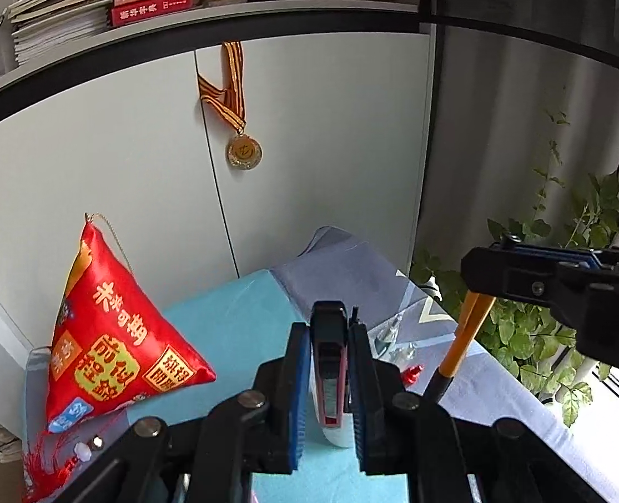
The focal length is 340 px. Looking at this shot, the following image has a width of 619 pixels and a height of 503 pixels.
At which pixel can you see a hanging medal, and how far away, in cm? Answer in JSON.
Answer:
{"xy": [244, 151], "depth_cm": 57.5}

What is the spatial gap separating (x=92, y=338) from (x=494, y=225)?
680mm

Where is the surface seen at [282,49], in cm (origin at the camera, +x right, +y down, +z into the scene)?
(-5.2, -34.8, 51.4)

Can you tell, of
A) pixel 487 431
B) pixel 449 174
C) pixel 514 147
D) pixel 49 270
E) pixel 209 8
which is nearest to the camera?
pixel 487 431

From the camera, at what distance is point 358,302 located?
0.44m

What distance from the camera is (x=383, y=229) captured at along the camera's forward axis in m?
0.91

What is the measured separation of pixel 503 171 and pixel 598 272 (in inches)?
29.26

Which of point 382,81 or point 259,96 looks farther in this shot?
point 382,81

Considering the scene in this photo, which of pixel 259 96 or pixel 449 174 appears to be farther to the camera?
pixel 449 174

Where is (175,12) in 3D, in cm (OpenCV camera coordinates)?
(-22.1, -37.5, 41.2)

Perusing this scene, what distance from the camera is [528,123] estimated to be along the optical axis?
0.58m

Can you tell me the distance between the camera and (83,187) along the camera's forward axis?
46.9 cm

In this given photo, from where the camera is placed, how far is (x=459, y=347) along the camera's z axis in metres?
0.15

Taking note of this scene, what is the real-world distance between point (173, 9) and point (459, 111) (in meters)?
0.68

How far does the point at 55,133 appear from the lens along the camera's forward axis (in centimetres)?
39.7

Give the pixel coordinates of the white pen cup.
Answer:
(335,433)

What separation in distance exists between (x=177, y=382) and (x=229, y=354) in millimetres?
78

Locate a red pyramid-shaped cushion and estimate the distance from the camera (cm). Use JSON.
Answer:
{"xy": [110, 347], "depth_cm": 26.8}

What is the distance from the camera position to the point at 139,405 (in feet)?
1.08

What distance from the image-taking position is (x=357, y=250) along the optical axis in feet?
1.72
